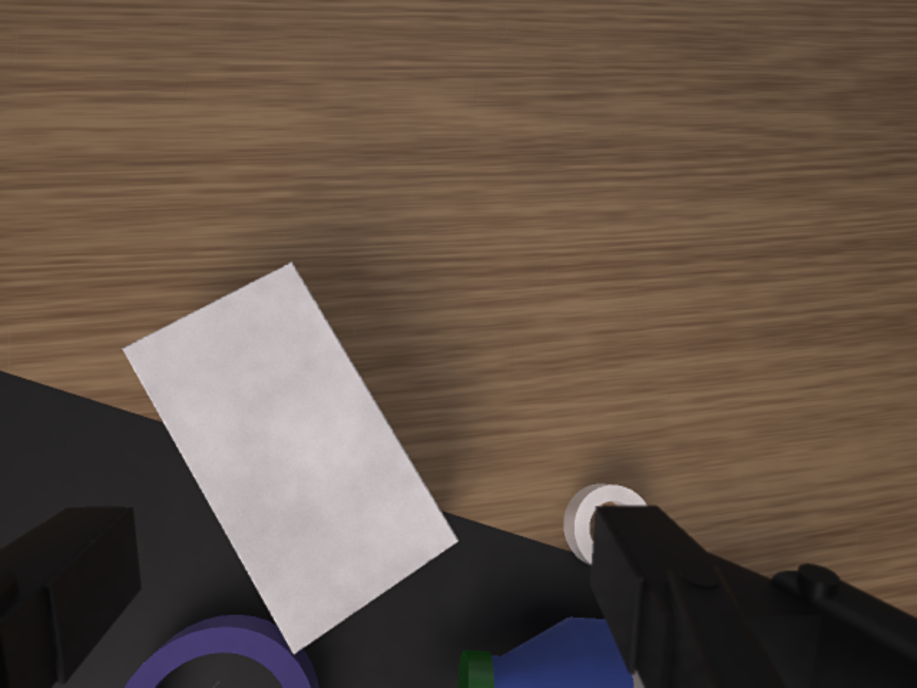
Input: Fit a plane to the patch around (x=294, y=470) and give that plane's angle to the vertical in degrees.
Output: about 90°
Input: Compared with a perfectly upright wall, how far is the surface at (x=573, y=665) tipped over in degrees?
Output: about 44°
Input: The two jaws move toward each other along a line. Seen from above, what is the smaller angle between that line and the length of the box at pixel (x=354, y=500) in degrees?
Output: about 58°
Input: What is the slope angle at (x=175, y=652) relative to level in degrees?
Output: about 1°
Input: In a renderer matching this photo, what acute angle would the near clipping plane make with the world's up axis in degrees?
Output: about 76°
